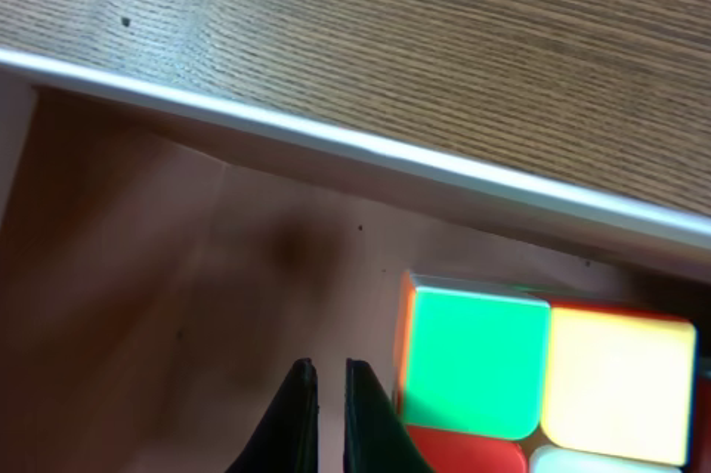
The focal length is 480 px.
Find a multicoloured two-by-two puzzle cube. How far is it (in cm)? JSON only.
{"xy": [518, 361], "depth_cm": 8.7}
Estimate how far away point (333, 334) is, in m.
0.14
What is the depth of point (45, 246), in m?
0.09
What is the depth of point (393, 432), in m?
0.07
